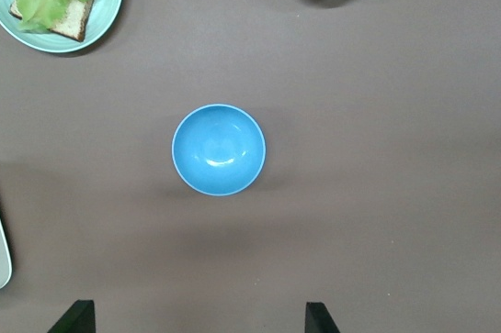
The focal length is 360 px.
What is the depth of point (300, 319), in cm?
62.6
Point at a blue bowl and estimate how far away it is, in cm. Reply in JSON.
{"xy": [218, 141], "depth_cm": 54.5}
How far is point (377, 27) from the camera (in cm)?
52.5
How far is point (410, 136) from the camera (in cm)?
55.8
